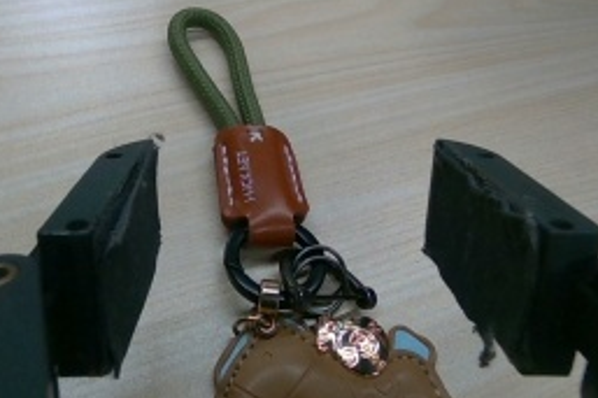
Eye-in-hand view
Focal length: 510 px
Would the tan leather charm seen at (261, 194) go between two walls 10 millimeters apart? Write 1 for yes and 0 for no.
0
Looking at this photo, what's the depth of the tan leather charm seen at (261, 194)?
~140 millimeters
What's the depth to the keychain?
~116 millimeters
